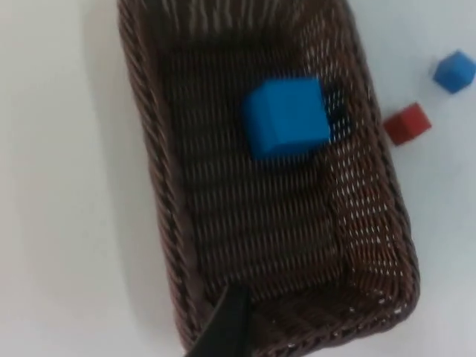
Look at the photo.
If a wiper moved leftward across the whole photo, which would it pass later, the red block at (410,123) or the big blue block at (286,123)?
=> The big blue block
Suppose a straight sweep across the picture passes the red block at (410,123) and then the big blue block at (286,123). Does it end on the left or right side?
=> Left
